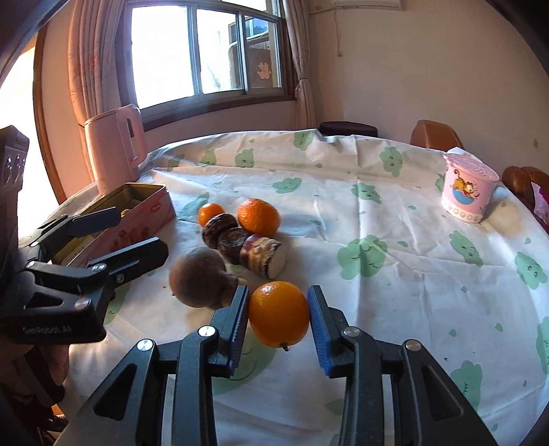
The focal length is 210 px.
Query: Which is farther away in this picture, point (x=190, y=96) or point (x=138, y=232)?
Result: point (x=190, y=96)
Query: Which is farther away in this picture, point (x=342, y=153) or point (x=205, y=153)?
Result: point (x=205, y=153)
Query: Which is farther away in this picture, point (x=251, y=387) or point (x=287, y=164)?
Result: point (x=287, y=164)
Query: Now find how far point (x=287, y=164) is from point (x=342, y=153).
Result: 10.6 cm
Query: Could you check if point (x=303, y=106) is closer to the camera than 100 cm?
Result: no
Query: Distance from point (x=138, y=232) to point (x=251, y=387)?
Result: 22.5 cm
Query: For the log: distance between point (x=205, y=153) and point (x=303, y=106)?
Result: 204.6 cm
